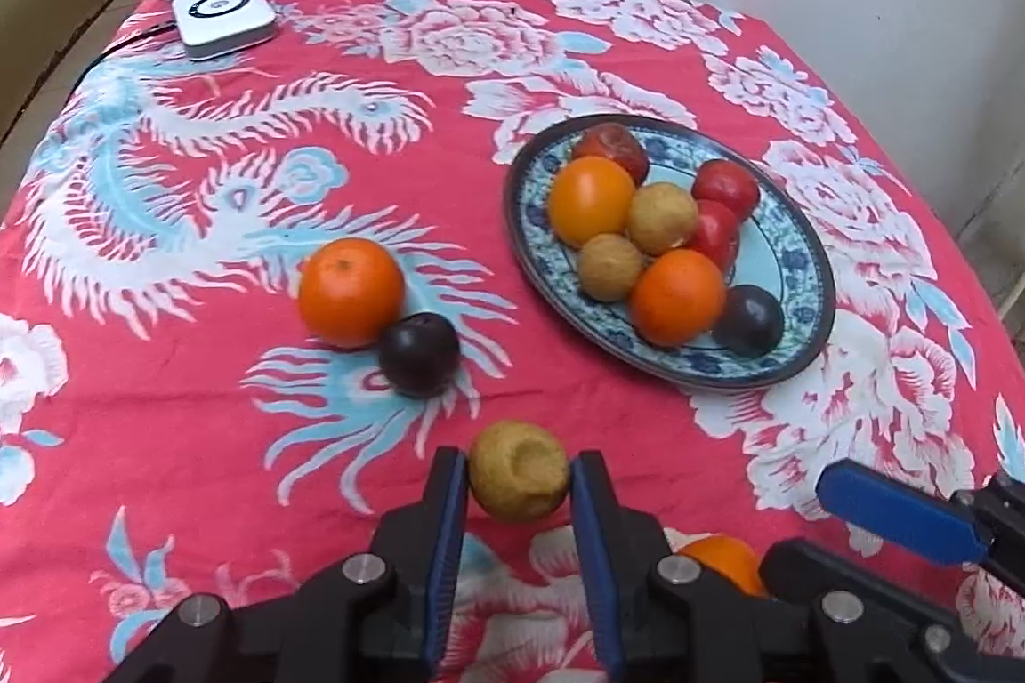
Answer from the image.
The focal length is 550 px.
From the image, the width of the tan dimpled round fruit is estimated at 2.2 cm.
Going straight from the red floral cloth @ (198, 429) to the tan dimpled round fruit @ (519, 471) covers 10.4 cm.
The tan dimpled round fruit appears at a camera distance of 11.4 cm.
